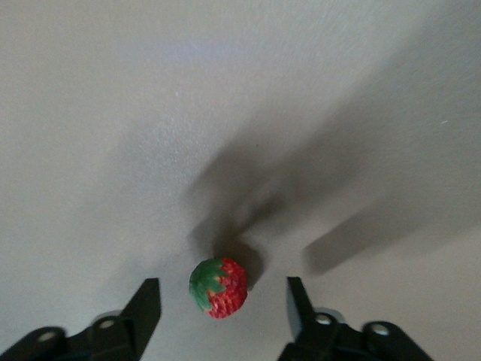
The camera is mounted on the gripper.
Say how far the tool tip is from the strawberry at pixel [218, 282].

1.5 centimetres.

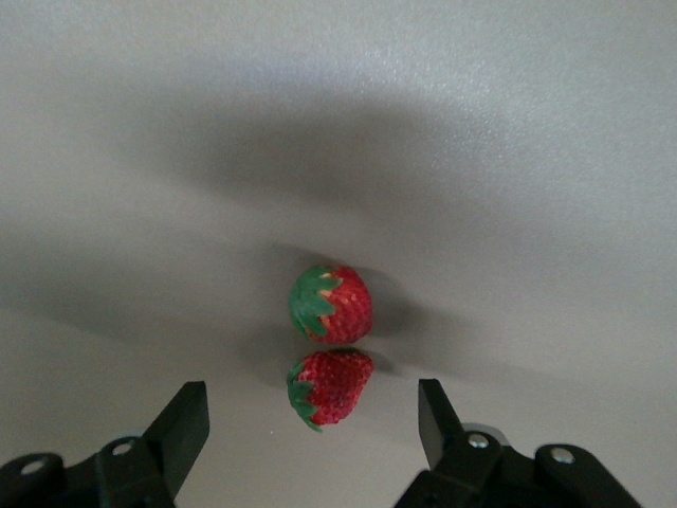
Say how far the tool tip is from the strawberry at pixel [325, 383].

1.0 centimetres.

